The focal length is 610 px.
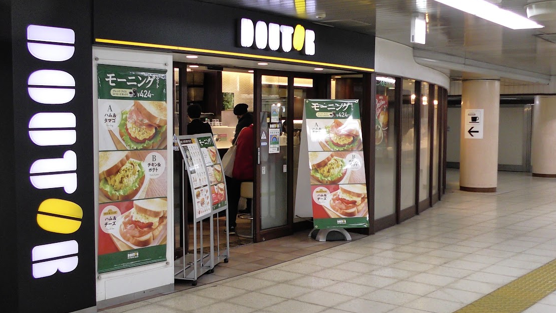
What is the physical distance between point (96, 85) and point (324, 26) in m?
3.52

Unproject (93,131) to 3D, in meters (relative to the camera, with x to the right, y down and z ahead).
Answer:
(-1.50, -0.20, 4.91)

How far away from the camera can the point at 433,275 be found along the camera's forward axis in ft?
20.9

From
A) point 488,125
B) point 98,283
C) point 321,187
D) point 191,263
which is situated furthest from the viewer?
point 488,125

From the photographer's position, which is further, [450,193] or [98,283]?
[450,193]

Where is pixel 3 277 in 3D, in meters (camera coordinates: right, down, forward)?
(-2.08, 0.91, 4.56)

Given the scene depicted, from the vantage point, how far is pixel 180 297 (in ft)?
17.9

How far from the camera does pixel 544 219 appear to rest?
1039 centimetres

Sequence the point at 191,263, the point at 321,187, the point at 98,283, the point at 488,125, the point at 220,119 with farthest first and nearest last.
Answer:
the point at 488,125, the point at 220,119, the point at 321,187, the point at 191,263, the point at 98,283

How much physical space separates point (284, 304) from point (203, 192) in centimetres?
140

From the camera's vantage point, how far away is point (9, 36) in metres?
4.37

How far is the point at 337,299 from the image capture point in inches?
216

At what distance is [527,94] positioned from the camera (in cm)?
1658

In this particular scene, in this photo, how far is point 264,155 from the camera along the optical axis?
7.98 metres

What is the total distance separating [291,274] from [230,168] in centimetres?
257

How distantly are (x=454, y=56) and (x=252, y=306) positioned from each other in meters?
7.33

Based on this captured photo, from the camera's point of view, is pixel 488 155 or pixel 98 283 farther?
pixel 488 155

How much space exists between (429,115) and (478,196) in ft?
10.4

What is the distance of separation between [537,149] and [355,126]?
11.8m

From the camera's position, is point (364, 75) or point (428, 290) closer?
point (428, 290)

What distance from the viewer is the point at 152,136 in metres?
5.41

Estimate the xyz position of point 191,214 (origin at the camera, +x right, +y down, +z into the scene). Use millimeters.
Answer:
(-1011, 674, 7087)

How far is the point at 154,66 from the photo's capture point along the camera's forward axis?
5.45 metres
